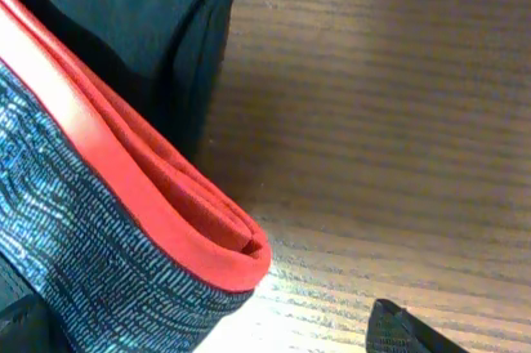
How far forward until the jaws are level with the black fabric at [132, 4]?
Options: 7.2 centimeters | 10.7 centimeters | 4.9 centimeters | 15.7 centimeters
4.9 centimeters
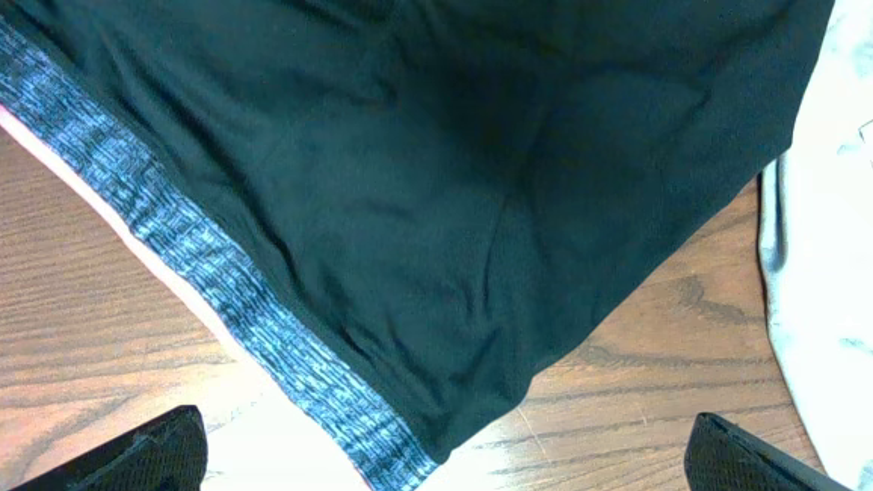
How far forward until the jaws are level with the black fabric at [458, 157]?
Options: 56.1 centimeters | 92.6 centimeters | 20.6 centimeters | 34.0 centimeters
20.6 centimeters
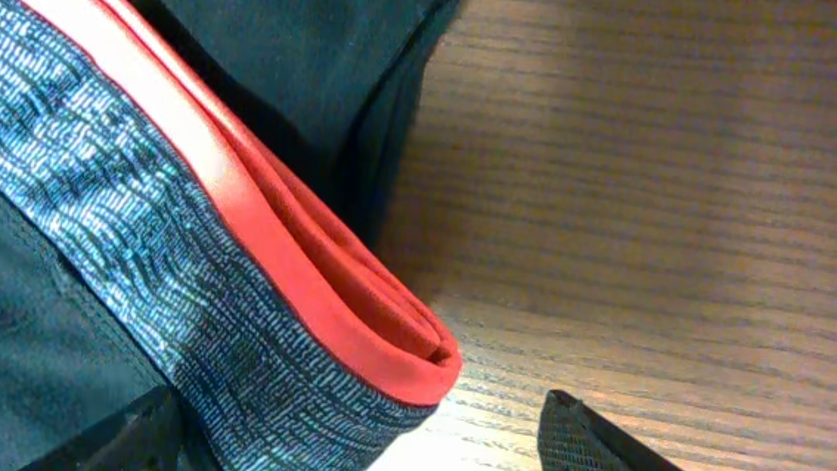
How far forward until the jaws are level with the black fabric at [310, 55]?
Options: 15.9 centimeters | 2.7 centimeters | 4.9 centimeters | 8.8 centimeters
4.9 centimeters
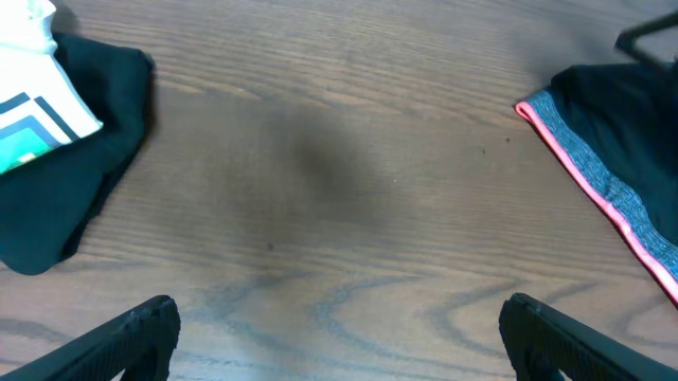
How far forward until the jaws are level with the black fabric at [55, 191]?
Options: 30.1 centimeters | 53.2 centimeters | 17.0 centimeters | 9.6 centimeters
17.0 centimeters
